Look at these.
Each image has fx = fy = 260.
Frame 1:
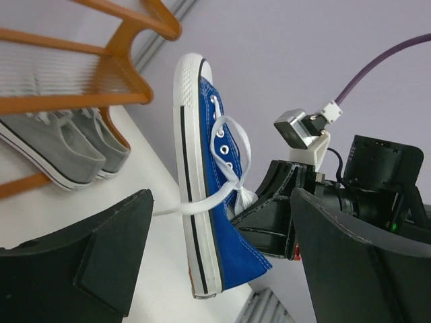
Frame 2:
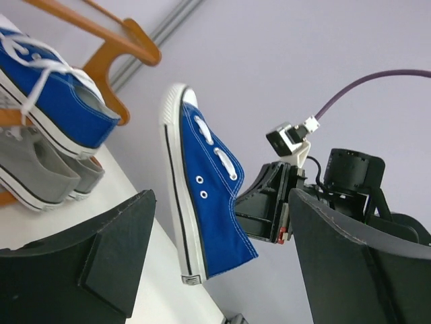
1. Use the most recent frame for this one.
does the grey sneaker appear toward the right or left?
Left
